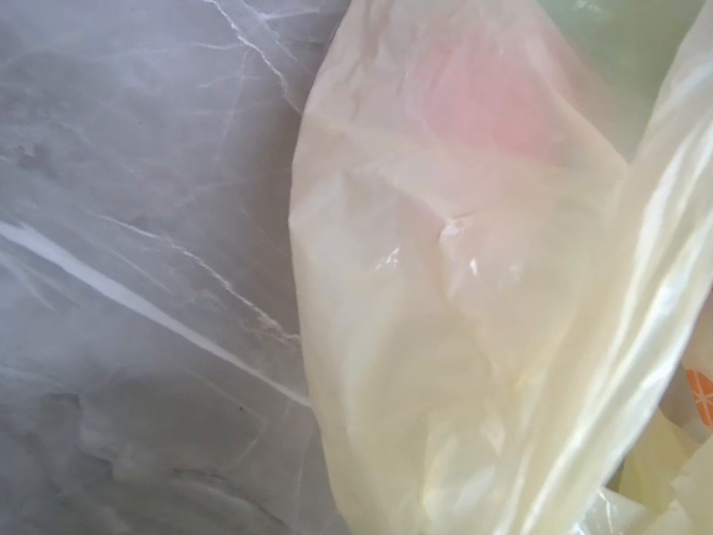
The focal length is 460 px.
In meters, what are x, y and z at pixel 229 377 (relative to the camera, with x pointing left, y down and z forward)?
(0.039, 0.033, 0.148)

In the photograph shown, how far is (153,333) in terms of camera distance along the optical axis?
5.75 inches

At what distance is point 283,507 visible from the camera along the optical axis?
0.459ft

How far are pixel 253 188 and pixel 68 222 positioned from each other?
2.21 inches

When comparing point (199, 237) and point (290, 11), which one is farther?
point (290, 11)

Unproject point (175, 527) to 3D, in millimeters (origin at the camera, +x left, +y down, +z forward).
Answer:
(49, 68, 130)

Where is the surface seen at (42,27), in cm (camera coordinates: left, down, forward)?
(9.9, -7.2, 16.9)

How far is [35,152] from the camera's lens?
0.154 meters

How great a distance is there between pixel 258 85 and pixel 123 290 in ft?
0.295

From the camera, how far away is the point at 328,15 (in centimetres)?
21.6

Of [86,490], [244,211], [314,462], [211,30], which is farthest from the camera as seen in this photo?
[211,30]

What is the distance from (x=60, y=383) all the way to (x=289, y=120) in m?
0.114

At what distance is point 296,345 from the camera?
15.9 centimetres

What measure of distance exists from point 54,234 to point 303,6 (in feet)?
0.440

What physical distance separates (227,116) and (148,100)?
25mm

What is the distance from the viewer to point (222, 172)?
0.172 m

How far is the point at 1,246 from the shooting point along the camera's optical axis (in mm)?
141

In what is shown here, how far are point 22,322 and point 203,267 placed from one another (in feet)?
0.157

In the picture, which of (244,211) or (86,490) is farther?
(244,211)

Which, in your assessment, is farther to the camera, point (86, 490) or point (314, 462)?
point (314, 462)

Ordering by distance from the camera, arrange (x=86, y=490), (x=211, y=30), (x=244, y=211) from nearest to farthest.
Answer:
(x=86, y=490) → (x=244, y=211) → (x=211, y=30)

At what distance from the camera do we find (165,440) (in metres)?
0.137

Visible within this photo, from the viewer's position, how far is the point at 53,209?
0.149 meters
